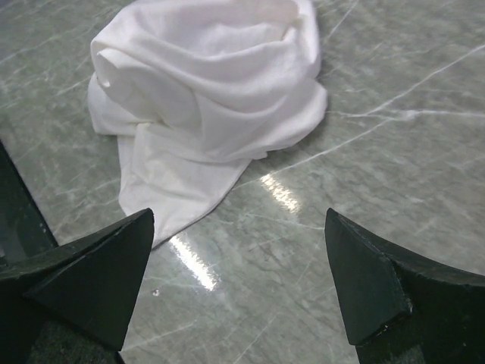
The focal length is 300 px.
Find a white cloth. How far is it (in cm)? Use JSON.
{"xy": [202, 85], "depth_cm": 26.8}
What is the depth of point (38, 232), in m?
0.408
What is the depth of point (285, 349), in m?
0.299
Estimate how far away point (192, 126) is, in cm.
32.4
